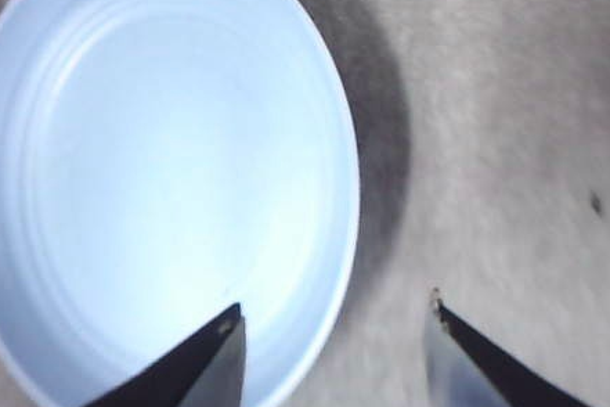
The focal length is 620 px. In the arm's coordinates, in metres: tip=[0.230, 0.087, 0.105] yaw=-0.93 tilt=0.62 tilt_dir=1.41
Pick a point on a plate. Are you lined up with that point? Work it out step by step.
Plate: at (156, 166)
Spot straight below the gripper: (469, 301)
Error right in the picture: about -0.137 m
Error up in the picture: about 0.051 m
Picture right, in the arm's axes = (cos(yaw), sin(yaw)) = (cos(-0.93), sin(-0.93)) = (0.598, -0.802)
Picture up, in the arm's axes = (-sin(yaw), cos(yaw)) = (0.802, 0.598)
Move = error right * picture right + error up * picture up = -0.137 * (0.598, -0.802) + 0.051 * (0.802, 0.598) = (-0.041, 0.140) m
Target = tip + move = (0.230, 0.087) + (-0.041, 0.140) = (0.189, 0.227) m
Distance to move = sqrt((-0.041)^2 + 0.140^2) = 0.146 m
Lined up (within 0.02 m)? 0.146 >= 0.02, so no
